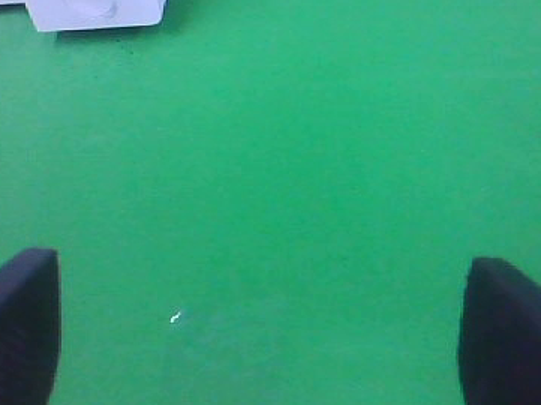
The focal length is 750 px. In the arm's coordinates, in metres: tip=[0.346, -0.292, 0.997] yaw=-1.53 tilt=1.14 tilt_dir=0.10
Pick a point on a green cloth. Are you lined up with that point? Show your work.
Green cloth: pixel (442, 47)
Spot straight below the gripper: below the picture
Gap right in the picture ≈ 0.099 m
Gap up in the picture ≈ 0.321 m
Picture right, in the arm's axes = (cos(yaw), sin(yaw)) = (cos(-1.53), sin(-1.53)) = (0.041, -0.999)
Picture up, in the arm's axes = (-sin(yaw), cos(yaw)) = (0.999, 0.041)
Move = gap right · picture right + gap up · picture up = 0.099 · (0.041, -0.999) + 0.321 · (0.999, 0.041) = (0.325, -0.086) m
New position = tip + move = (0.346, -0.292) + (0.325, -0.086) = (0.671, -0.378) m
Length of the move = √(0.325² + (-0.086)²) = 0.336 m
Lined up (within 0.02 m)? 0.336 ≥ 0.02, so no
